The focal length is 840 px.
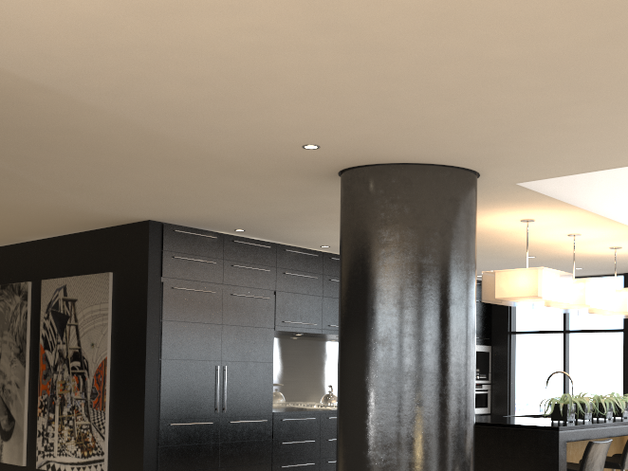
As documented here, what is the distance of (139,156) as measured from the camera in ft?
17.1

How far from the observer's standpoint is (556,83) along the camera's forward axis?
12.7 feet

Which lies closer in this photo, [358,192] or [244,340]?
[358,192]

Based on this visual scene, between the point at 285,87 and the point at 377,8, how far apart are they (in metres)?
0.92

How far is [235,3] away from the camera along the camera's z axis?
10.2ft

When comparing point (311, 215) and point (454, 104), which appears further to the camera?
point (311, 215)

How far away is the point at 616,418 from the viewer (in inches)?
294

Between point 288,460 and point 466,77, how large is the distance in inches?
214

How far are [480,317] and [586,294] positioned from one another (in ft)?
13.3

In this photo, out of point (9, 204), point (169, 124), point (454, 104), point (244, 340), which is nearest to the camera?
point (454, 104)

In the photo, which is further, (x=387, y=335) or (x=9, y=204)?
(x=9, y=204)

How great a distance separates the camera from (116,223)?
24.7 ft

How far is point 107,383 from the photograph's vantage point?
7399mm

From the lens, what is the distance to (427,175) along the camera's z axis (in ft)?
17.4

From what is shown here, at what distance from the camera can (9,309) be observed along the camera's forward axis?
28.5 ft

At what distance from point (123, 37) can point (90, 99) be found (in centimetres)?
84

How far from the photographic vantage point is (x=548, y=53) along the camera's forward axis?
3.52 m

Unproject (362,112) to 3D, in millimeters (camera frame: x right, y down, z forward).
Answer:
(243, -609, 4302)

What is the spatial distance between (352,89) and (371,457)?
2289 millimetres

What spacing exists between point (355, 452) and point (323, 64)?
2506 mm

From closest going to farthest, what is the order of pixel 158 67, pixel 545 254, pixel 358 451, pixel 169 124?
pixel 158 67, pixel 169 124, pixel 358 451, pixel 545 254

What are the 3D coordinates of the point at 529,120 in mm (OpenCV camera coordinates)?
(1102, -578, 4406)

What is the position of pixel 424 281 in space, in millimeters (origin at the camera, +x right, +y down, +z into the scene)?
(681, 288, 5177)
